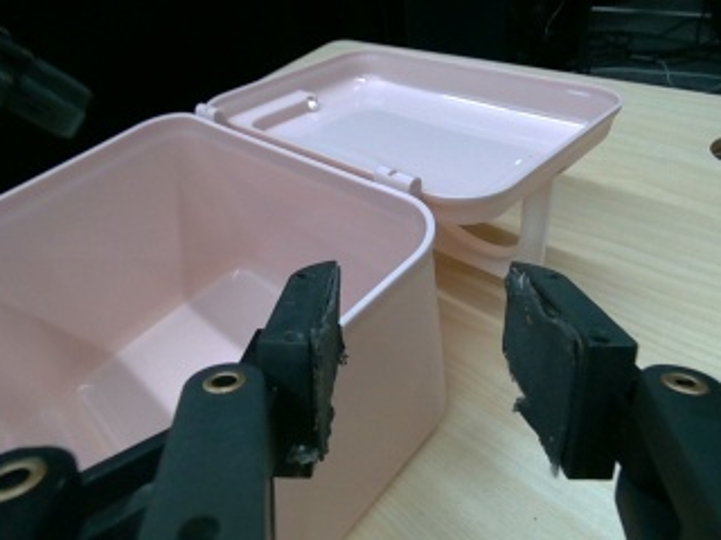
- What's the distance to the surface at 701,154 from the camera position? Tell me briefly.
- Looks like 0.371 m.
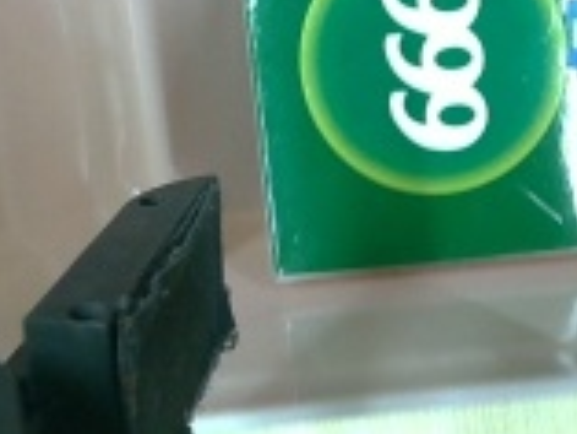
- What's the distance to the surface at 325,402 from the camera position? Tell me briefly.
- Looks like 0.128 m.
